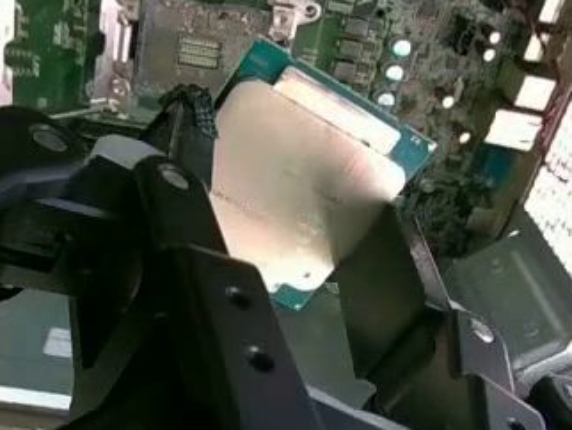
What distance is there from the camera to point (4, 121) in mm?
105

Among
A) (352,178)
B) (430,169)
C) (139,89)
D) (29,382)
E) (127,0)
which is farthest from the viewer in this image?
(430,169)

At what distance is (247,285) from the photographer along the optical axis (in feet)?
0.31

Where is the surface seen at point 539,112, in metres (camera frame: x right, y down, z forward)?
(0.115, -0.046, 0.330)

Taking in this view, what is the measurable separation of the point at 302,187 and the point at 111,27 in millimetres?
196

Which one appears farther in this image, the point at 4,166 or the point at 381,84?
the point at 381,84

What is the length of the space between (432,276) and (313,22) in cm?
21.7

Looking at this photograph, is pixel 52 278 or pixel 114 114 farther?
pixel 114 114

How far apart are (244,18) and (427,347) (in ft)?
0.77

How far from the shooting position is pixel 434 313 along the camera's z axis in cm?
12.9

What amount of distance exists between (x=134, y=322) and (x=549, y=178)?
0.27 metres

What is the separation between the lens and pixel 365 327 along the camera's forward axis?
5.78 inches

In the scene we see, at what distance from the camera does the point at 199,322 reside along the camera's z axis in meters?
0.08

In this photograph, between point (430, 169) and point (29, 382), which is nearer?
point (29, 382)

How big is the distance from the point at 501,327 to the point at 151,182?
0.738 feet

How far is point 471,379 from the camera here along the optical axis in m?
0.11

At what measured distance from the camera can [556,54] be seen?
33.0 cm

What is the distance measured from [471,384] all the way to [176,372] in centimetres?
4.7

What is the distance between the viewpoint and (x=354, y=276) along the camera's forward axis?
0.529 feet

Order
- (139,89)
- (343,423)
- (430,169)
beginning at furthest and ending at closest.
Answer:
(430,169) > (139,89) > (343,423)

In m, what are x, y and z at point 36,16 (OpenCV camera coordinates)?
(-0.116, -0.092, 0.321)

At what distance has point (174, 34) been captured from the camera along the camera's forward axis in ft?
1.07

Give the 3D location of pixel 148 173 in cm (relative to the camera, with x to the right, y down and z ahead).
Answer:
(-2.2, -0.7, 11.2)
